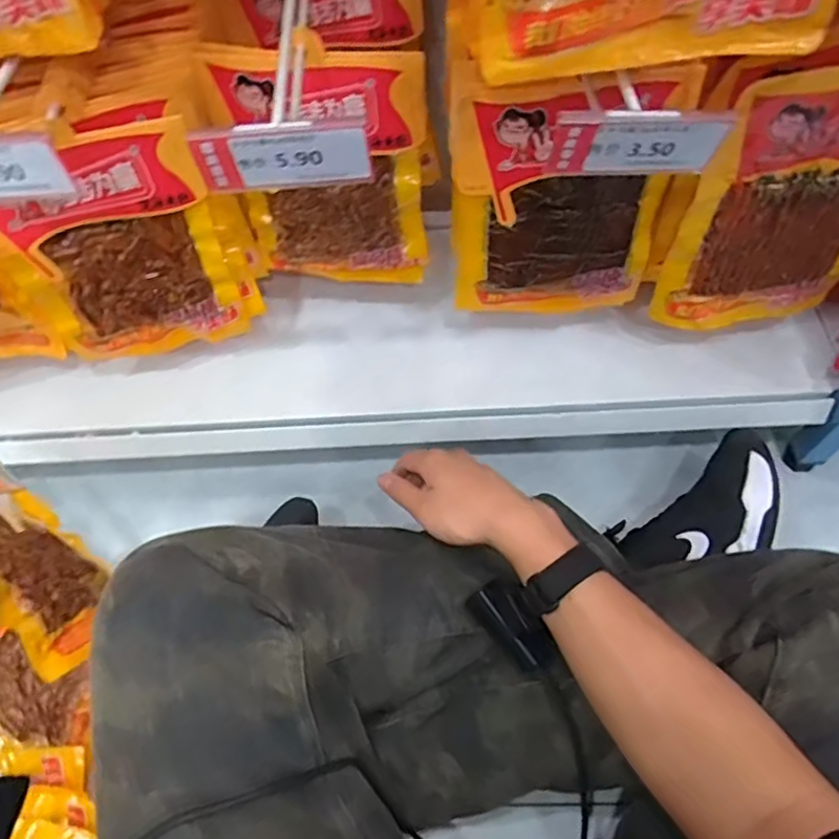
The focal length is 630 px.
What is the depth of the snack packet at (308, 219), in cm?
55.2
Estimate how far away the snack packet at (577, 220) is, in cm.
54.1
